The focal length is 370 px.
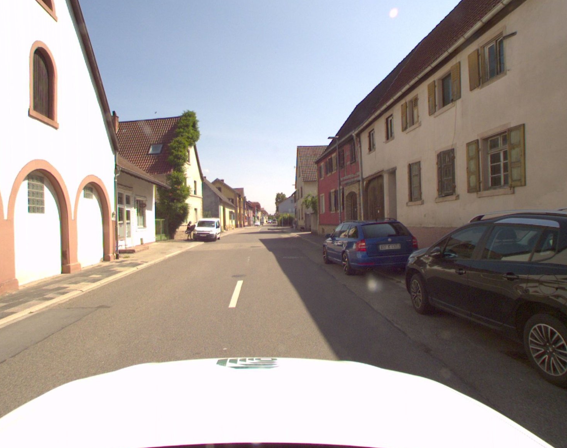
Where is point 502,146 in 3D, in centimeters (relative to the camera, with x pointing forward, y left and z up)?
(995, -534, 191)

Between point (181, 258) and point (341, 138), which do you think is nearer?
point (181, 258)

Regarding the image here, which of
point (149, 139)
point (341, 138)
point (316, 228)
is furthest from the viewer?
point (316, 228)

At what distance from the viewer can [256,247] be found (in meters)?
19.5

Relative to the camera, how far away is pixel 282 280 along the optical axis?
29.7 feet

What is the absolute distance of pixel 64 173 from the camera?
1051 cm

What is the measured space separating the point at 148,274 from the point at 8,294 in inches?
141

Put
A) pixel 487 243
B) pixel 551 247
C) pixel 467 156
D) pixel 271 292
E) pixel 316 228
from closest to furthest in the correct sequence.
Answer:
pixel 551 247 → pixel 487 243 → pixel 271 292 → pixel 467 156 → pixel 316 228

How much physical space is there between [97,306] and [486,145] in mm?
10177

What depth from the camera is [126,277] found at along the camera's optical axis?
10.1 meters

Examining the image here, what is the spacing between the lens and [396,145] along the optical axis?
16.0m

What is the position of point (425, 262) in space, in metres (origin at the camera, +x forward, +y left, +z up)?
(5.94, -2.09, -0.57)

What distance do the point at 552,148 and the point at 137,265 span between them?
11902mm

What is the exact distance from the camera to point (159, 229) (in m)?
29.0

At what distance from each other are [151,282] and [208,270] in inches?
86.8

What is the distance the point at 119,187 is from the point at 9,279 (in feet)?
35.6

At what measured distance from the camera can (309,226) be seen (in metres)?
42.0

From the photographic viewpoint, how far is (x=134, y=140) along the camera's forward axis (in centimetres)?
3168

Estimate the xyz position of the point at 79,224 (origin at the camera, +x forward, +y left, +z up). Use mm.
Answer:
(12010, 7017, -16)

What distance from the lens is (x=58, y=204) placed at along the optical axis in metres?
10.6

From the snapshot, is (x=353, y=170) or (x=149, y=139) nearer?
(x=353, y=170)

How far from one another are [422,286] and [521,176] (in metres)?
4.84

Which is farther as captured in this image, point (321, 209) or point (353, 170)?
point (321, 209)
